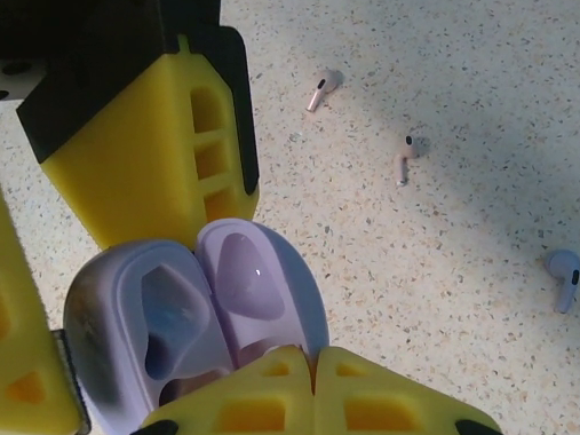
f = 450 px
[request] Depth estimate for the point at <100, 258>, please.
[reply] approx. 8.3 cm
[request] Depth estimate for the point at <213, 348>, please.
[reply] approx. 9.0 cm
[request] Depth estimate for the point at <564, 184>, please.
[reply] approx. 25.2 cm
[request] Depth estimate for the point at <390, 26>, please.
[reply] approx. 32.2 cm
